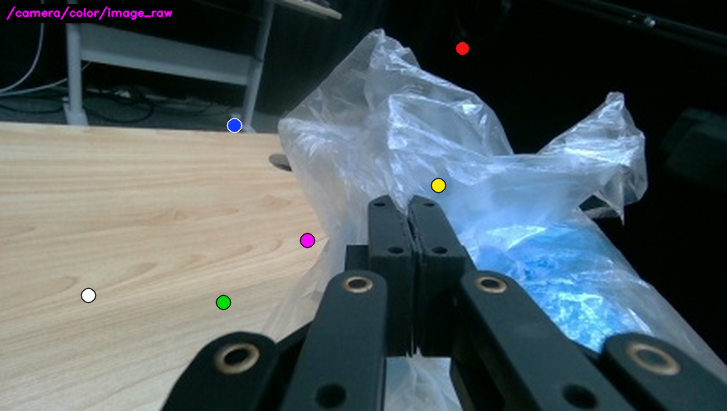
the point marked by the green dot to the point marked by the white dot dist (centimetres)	9.0
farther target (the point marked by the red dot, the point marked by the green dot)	point marked by the red dot
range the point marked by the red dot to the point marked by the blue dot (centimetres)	119.4
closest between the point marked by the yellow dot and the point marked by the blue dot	point marked by the yellow dot
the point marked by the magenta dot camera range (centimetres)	39.4
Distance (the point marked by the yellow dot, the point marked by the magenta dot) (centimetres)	26.6
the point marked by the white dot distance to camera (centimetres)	25.6
